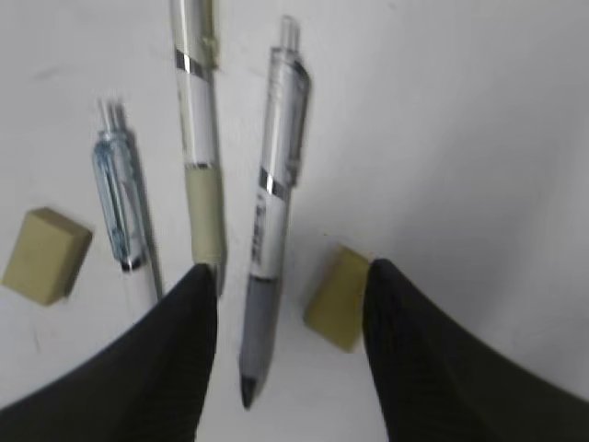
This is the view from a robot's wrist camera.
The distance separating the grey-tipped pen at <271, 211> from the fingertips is 0.05 m.
